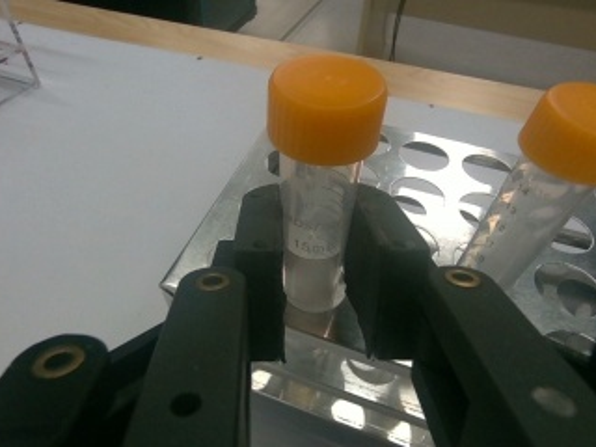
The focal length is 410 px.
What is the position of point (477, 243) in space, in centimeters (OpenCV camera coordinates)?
(4.9, 0.5, 11.2)

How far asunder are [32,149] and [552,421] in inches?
12.00

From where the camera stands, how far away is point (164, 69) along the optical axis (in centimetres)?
33.7

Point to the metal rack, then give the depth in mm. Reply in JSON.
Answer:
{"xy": [449, 168], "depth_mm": 150}

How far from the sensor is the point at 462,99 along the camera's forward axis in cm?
36.2

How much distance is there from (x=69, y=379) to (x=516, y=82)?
2.06 metres

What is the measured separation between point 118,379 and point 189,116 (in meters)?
0.26

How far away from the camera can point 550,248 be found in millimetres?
128

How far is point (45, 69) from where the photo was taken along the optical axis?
330mm

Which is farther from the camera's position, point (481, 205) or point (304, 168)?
point (481, 205)

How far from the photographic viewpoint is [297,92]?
6.3cm

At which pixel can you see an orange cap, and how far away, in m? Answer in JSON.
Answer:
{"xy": [325, 107], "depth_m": 0.061}

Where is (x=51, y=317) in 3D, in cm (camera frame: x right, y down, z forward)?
(-11.4, 4.3, 18.2)

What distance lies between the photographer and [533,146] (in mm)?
84

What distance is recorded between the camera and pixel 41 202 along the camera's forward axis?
230mm

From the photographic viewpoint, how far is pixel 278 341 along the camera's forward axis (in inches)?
3.19

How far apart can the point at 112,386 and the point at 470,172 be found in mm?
138

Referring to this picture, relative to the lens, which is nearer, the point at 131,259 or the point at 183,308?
the point at 183,308

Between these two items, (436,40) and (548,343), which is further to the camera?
(436,40)
